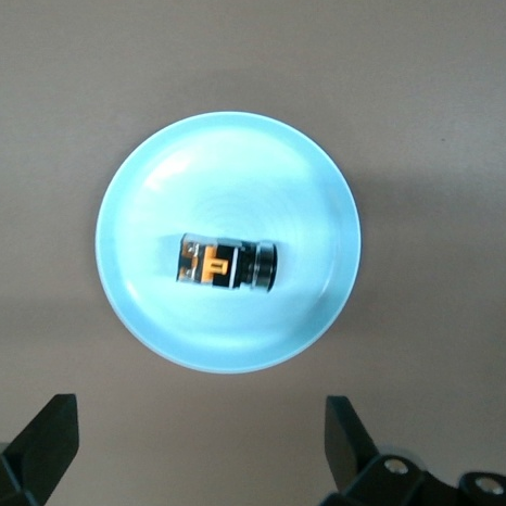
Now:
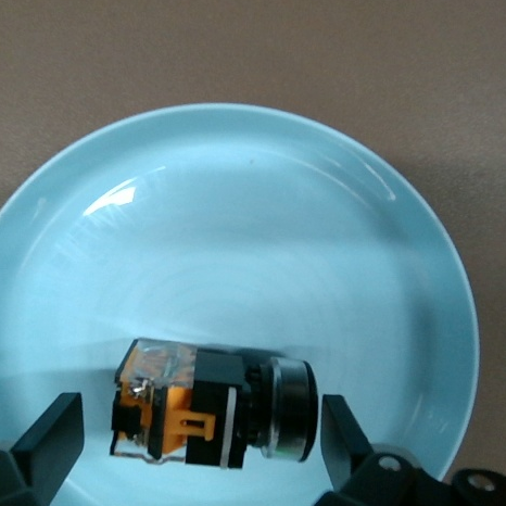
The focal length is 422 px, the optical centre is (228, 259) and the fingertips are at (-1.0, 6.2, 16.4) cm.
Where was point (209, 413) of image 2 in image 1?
[224, 259]
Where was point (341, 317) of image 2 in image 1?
[294, 225]
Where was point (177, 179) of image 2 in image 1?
[211, 151]
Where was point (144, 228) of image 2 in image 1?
[193, 175]
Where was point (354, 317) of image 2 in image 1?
[301, 227]
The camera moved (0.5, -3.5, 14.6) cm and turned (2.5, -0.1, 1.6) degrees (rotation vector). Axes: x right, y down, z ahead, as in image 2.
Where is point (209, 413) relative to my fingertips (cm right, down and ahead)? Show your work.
Match in image 1: (224, 259)
Lens distortion: small
Corrected for the turn = (224, 259) rotated by (-2.5, 0.1, -1.6) degrees = (225, 278)
Shift in y = 278 − 413 = -135 px
Pixels from centre = 278 − 259 = 19 px
Depth = (focal length × move down − pixels from centre × move ahead) ÷ shift = (422 × (-3.5) − 19 × 14.6) ÷ (-135) = (-1477 − 277.4) ÷ (-135) = -1754.4 ÷ (-135) = 13.0 cm
Right of the camera = (x − centre x) × depth ÷ focal length = (209 − 228) × 13.0 ÷ 422 = -0.6 cm
Down from the camera = (y − centre y) × depth ÷ focal length = (413 − 259) × 13.0 ÷ 422 = 4.7 cm
Offset = (right, down, depth) − fingertips = (-0.6, 4.7, 13.0) − (-1.0, 6.2, 16.4) = (0.4, -1.5, -3.4) cm
Is that point where the fingertips would close? maybe
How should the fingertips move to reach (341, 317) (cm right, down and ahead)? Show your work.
Match in image 1: (294, 225)
Lens distortion: small
Corrected for the turn = (294, 225) rotated by (-2.5, 0.1, -1.6) degrees = (294, 242)
Shift in y = 242 − 317 = -75 px
Pixels from centre = 242 − 259 = -17 px
Depth = (focal length × move down − pixels from centre × move ahead) ÷ shift = (422 × (-3.5) − (-17) × 14.6) ÷ (-75) = (-1477 − (-248.2)) ÷ (-75) = -1228.8 ÷ (-75) = 16.4 cm
Right of the camera = (x − centre x) × depth ÷ focal length = (341 − 228) × 16.4 ÷ 422 = 4.4 cm
Down from the camera = (y − centre y) × depth ÷ focal length = (317 − 259) × 16.4 ÷ 422 = 2.3 cm
Offset = (right, down, depth) − fingertips = (4.4, 2.3, 16.4) − (-1.0, 6.2, 16.4) = (5.4, -3.9, 0.0) cm
Is that point where the fingertips would close? no
